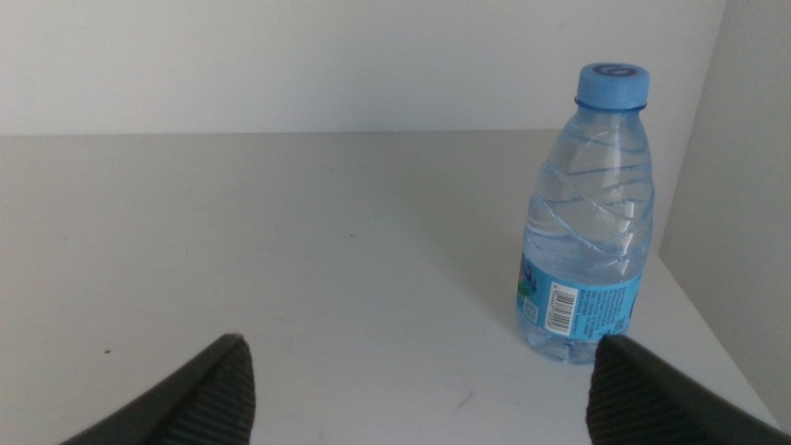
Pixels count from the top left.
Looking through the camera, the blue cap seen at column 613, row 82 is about 24.5 centimetres away.
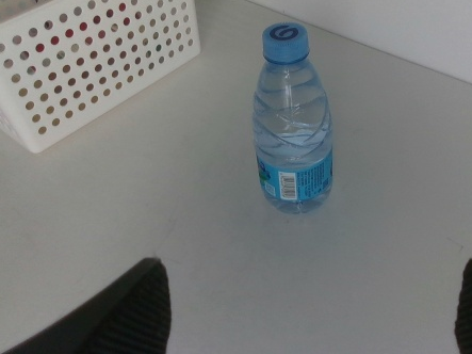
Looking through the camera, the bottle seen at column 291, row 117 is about 35.5 centimetres away.
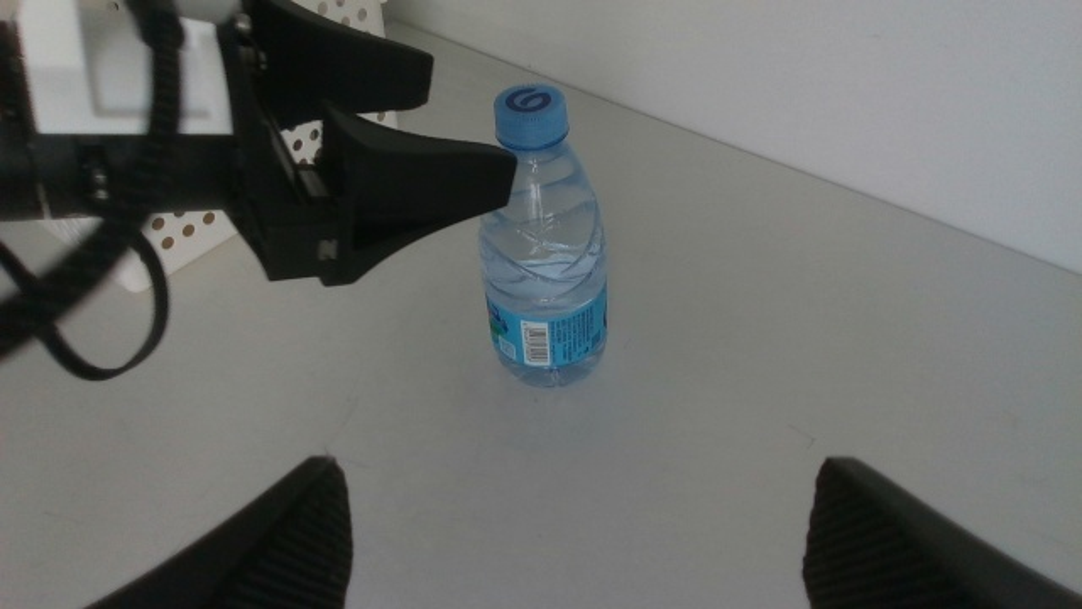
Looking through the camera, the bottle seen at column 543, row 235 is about 35.5 centimetres away.
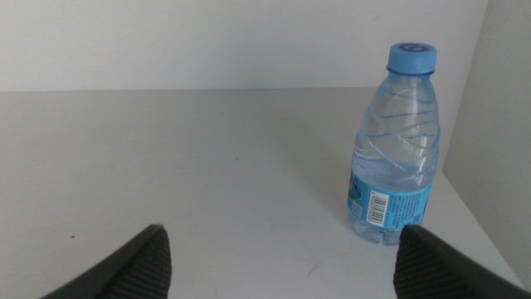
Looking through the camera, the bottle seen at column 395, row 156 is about 27.3 centimetres away.
